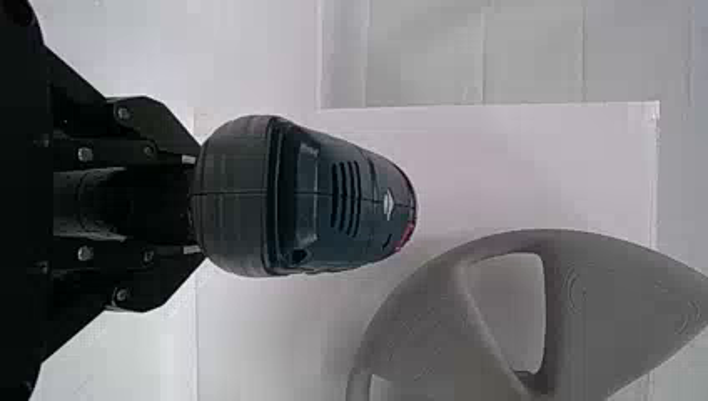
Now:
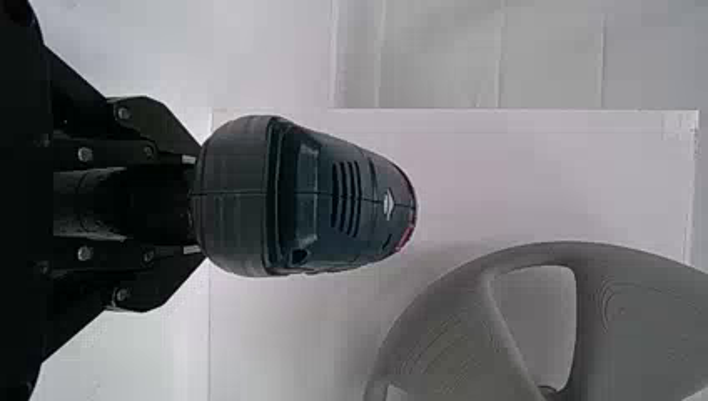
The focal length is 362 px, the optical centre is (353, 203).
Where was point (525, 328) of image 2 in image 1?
[502, 316]
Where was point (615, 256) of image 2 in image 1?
[579, 241]
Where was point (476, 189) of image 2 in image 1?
[452, 182]
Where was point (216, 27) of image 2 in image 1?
[194, 29]
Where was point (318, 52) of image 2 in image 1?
[302, 53]
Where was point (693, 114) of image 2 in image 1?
[655, 106]
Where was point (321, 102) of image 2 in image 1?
[307, 102]
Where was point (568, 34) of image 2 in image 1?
[548, 30]
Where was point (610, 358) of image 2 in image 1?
[576, 339]
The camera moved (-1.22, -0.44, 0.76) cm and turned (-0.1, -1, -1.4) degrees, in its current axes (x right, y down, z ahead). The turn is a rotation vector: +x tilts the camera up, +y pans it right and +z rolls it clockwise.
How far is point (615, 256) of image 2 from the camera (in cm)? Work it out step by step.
Same point in image 1: (579, 241)
Lens distortion: small
Corrected for the turn = (579, 241) rotated by (0.1, 1, 1.4) degrees = (587, 246)
Disparity in x = 587 - 615 = -28 px
Pixels from centre = 587 - 353 = 234 px
Depth = (focal length * move right - pixels from centre * move ahead) / disparity = (362 * (-1.22) - 234 * 0.76) / (-28) = (-441.64 - 177.84) / (-28) = -619.48 / (-28) = 22.1 cm
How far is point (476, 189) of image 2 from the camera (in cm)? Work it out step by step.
Same point in image 1: (452, 182)
Lens distortion: small
Corrected for the turn = (452, 182) rotated by (0.1, 1, 1.4) degrees = (459, 184)
Disparity in x = 459 - 476 = -17 px
Pixels from centre = 459 - 353 = 106 px
Depth = (focal length * move right - pixels from centre * move ahead) / disparity = (362 * (-1.22) - 106 * 0.76) / (-17) = (-441.64 - 80.56) / (-17) = -522.2 / (-17) = 30.7 cm
